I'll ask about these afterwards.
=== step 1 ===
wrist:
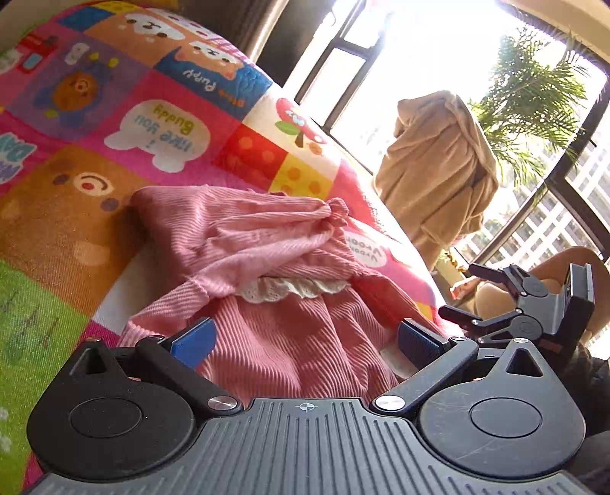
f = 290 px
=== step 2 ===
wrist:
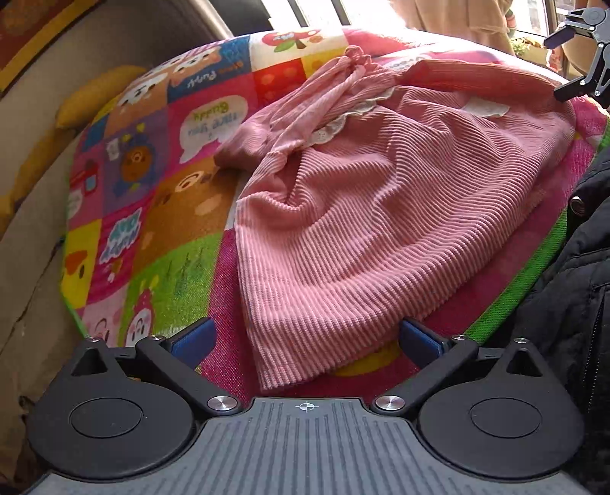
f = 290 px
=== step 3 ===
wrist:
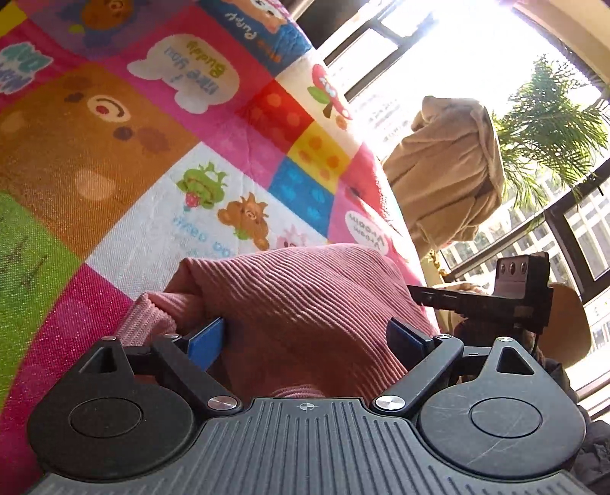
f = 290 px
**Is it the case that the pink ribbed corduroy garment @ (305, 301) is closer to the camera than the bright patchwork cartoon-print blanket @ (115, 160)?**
yes

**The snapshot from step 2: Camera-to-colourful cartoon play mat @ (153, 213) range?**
38.9 centimeters

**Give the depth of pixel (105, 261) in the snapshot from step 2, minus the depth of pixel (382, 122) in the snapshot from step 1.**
-201.9 centimeters

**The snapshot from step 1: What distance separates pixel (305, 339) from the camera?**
23.7 centimeters

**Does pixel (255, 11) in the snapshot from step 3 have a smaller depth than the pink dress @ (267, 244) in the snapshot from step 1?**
no

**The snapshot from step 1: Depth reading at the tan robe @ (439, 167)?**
88.7 centimeters

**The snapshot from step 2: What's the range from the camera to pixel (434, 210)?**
18.1 centimeters

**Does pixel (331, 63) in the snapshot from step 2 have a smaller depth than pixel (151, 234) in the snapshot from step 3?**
no

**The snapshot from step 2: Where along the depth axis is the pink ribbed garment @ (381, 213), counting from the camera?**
19.3 centimeters

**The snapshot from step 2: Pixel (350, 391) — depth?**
14.3 centimeters

